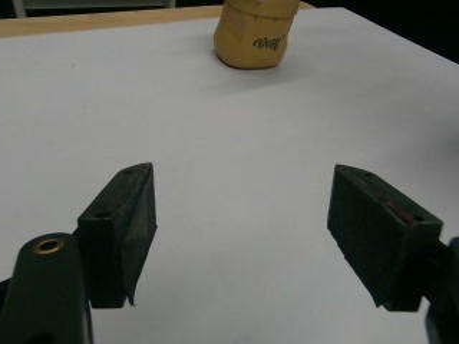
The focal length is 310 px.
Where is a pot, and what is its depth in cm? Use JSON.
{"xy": [253, 37], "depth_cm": 32.7}
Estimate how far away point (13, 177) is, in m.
0.20
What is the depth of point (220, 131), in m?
0.27
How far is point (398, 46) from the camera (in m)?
0.50
